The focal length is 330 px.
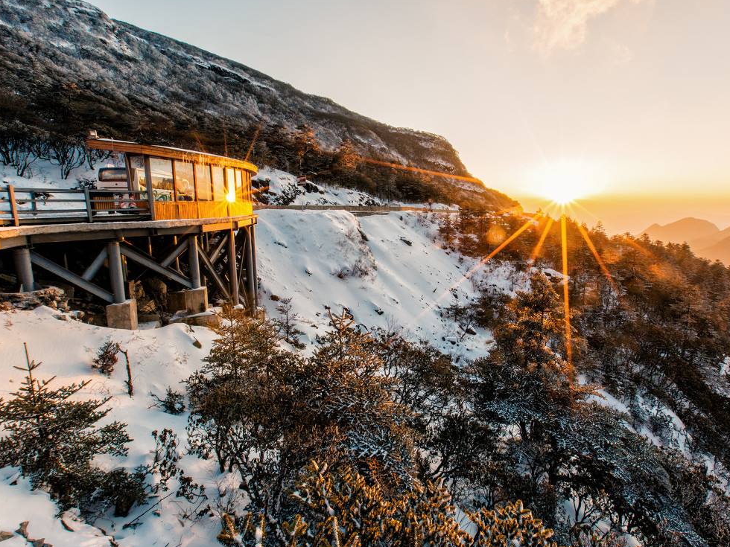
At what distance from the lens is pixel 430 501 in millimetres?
4511

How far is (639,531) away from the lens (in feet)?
30.6

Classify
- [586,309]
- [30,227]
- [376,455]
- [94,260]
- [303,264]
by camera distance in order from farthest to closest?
[586,309], [303,264], [94,260], [30,227], [376,455]

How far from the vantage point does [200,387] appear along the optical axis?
7.48 metres

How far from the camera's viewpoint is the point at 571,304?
32.1m

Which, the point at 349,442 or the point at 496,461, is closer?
the point at 349,442

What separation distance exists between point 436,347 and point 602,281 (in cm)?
2682

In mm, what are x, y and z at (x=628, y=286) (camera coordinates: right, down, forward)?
(29340, 1439, 35017)

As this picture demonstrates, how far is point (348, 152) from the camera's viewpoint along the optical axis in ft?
172

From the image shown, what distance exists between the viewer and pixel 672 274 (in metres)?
34.8

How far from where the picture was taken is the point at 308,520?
5046mm

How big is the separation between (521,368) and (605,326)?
24390 millimetres

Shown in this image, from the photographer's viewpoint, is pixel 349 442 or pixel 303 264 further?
pixel 303 264

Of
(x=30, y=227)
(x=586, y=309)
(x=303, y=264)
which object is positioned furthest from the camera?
(x=586, y=309)

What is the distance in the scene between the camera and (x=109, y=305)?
9.86 metres

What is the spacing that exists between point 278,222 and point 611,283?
3597 cm

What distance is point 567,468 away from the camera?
1108cm

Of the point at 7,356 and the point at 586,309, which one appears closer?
the point at 7,356

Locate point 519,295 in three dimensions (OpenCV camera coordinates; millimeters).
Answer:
(6271, 850, 12977)

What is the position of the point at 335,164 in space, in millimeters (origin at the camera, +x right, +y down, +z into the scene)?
(-3873, -15230, 46350)

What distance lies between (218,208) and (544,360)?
1362 cm

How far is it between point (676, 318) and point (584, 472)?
31.5m

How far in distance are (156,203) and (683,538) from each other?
1820 cm
